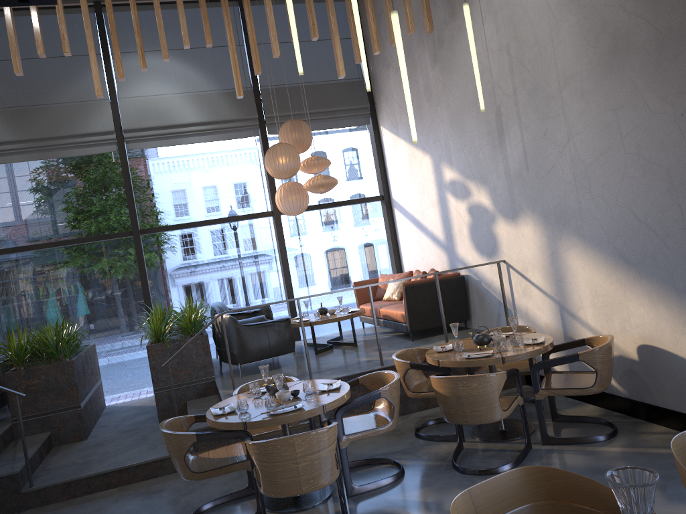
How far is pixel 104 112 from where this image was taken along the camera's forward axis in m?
8.48

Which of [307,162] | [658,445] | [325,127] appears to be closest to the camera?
[658,445]

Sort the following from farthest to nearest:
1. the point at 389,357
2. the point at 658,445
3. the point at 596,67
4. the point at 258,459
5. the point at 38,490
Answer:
the point at 389,357, the point at 38,490, the point at 596,67, the point at 658,445, the point at 258,459

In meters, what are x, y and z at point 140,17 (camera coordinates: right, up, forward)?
(-2.96, 3.51, 8.69)

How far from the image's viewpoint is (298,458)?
3498mm

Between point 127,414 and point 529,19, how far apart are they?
647 cm

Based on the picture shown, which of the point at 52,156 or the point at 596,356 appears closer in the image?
the point at 596,356

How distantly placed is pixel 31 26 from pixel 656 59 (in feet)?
26.0

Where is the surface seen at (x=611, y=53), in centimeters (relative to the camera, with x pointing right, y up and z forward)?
(208, 158, 461)

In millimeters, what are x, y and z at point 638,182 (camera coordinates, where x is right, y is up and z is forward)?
(2264, 573, 4558)

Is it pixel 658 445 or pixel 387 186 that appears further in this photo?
pixel 387 186

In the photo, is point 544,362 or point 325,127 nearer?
point 544,362

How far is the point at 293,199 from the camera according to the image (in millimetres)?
8043

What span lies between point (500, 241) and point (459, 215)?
939 millimetres

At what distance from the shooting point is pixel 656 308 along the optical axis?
15.1 feet

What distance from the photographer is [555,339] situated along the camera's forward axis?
5.91 metres

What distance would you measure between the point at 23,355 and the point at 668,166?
6.54m

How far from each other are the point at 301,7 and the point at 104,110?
11.2 ft

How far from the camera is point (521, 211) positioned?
6119mm

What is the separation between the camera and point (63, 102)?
27.4 ft

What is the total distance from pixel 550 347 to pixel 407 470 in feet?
5.02

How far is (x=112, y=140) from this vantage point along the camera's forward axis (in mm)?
8497

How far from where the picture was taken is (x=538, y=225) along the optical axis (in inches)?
231
